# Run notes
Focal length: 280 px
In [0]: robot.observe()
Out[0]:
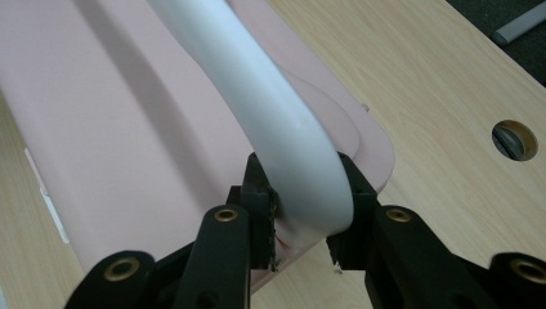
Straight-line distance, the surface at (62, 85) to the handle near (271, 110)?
14.8 cm.
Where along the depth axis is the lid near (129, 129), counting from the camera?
14.5 cm.
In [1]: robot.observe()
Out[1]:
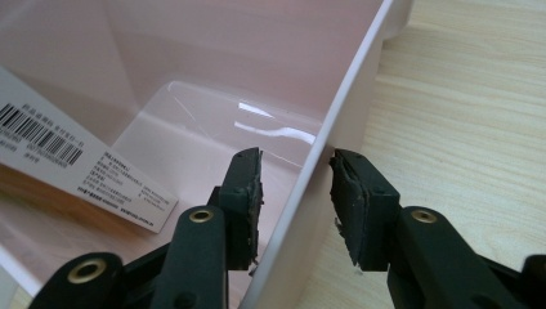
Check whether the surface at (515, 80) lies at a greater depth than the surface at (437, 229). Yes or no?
Yes.
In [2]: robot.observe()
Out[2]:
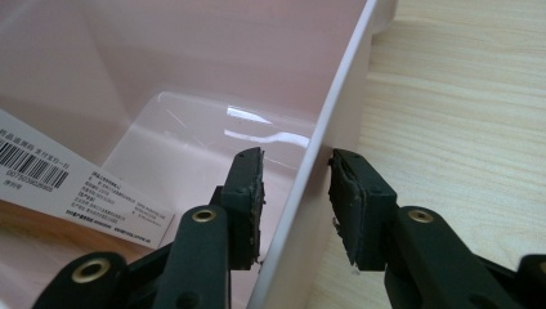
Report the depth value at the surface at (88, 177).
12.9 cm.
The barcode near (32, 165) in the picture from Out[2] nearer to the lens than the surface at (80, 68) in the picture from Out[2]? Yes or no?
Yes.
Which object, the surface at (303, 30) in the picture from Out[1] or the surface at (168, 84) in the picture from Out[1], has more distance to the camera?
The surface at (168, 84) in the picture from Out[1].
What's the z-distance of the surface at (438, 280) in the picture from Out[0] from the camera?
5.1 cm.
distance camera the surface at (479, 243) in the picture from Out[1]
16.6 cm.
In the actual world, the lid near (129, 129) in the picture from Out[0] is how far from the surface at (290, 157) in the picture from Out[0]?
11.0 cm.
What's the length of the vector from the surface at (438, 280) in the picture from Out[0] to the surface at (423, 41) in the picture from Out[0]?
38.3 cm.
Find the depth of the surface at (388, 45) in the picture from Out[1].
26.1 cm.
